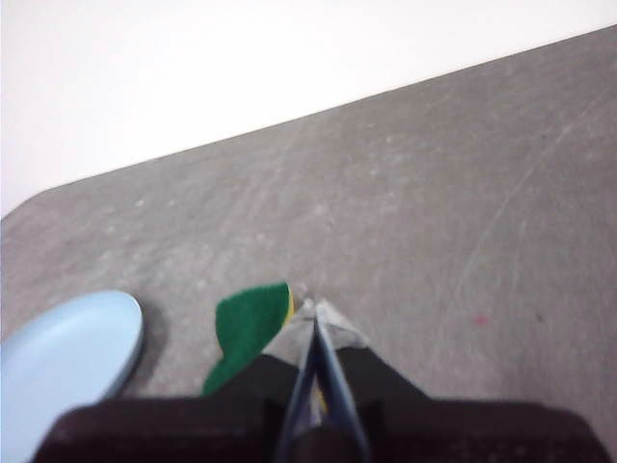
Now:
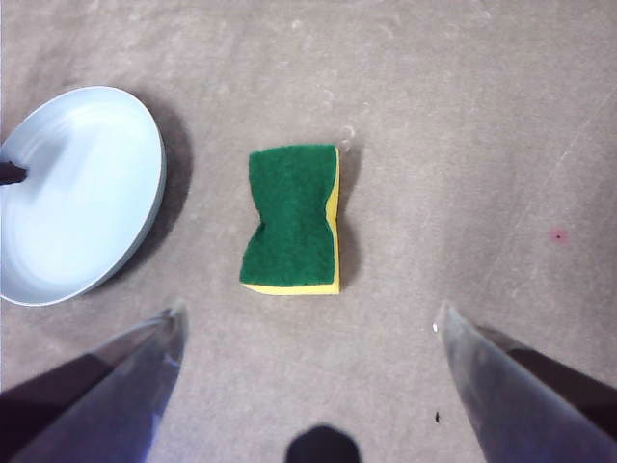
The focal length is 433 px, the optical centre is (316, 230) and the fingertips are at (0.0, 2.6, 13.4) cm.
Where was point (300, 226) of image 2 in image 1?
[257, 342]
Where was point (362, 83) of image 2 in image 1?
[310, 258]
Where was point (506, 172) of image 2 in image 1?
[427, 288]
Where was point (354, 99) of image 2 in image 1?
[305, 268]
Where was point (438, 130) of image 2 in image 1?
[370, 274]
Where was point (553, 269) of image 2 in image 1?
[484, 345]
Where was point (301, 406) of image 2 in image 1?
out of view
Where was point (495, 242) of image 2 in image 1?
[430, 337]
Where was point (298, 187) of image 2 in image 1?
[257, 314]
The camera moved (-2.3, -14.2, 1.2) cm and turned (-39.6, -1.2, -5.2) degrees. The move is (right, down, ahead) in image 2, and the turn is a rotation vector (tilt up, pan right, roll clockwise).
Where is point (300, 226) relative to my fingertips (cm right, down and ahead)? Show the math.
Same point in image 1: (257, 342)
Lens distortion: small
Without the rotation = (257, 342) rotated by (39.6, 1.2, 5.2) degrees = (267, 22)
Disparity in y = 22 - 226 = -204 px
Pixels from centre = 22 - 230 = -208 px
Depth = (focal length · move down - pixels from centre · move ahead) / disparity = (433 · (-14.2) - (-208) · 1.2) / (-204) = (-6148.6 - (-249.6)) / (-204) = -5899 / (-204) = 28.9 cm
Right of the camera = (x - centre x) · depth / focal length = (300 - 316) · 28.9 / 433 = -1.1 cm
Down from the camera = (y - centre y) · depth / focal length = (226 - 230) · 28.9 / 433 = -0.3 cm
From the fingertips = (right, down, depth) - fingertips = (-1.1, -0.3, 28.9) - (0.0, 2.6, 13.4) = (-1.1, -2.9, 15.5) cm
Would the fingertips close on that exact spot? no
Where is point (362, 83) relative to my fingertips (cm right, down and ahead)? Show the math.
Same point in image 1: (310, 258)
Lens distortion: small
Without the rotation = (310, 258) rotated by (39.6, 1.2, 5.2) degrees = (332, -83)
Disparity in y = -83 - 83 = -166 px
Pixels from centre = -83 - 230 = -313 px
Depth = (focal length · move down - pixels from centre · move ahead) / disparity = (433 · (-14.2) - (-313) · 1.2) / (-166) = (-6148.6 - (-375.6)) / (-166) = -5773 / (-166) = 34.8 cm
Right of the camera = (x - centre x) · depth / focal length = (362 - 316) · 34.8 / 433 = 3.7 cm
Down from the camera = (y - centre y) · depth / focal length = (83 - 230) · 34.8 / 433 = -11.8 cm
From the fingertips = (right, down, depth) - fingertips = (3.7, -11.8, 34.8) - (0.0, 2.6, 13.4) = (3.7, -14.4, 21.4) cm
Would the fingertips close on that exact spot? no
